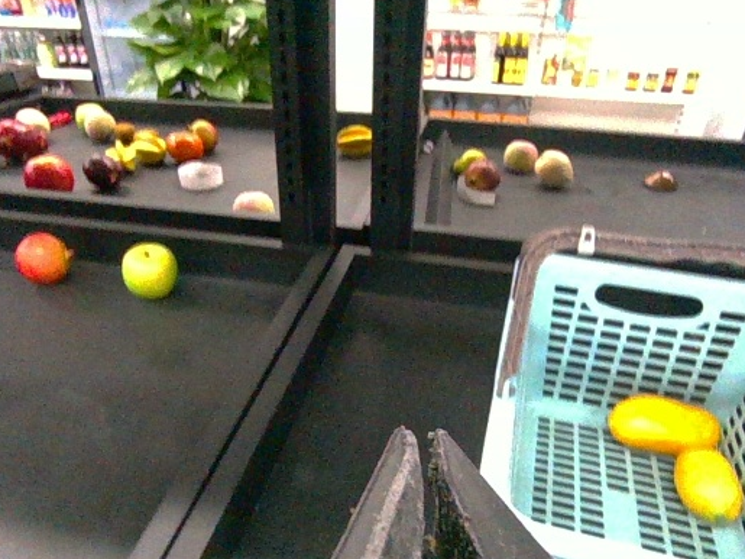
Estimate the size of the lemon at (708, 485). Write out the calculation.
Physical span ~ 7.4 cm
Opposite edges: (708, 448), (708, 522)
Span in pixels = 522 - 448 = 74 px
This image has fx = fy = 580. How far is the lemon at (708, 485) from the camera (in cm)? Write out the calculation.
Distance from the camera = focal length * physical span / span in pixels = 580 * 7.4 / 74 = 58.0 cm
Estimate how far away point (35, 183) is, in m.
1.23
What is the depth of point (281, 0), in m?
0.76
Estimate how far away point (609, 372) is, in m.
0.67
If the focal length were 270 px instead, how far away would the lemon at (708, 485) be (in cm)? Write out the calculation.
Distance from the camera = focal length * physical span / span in pixels = 270 * 7.4 / 74 = 27.0 cm
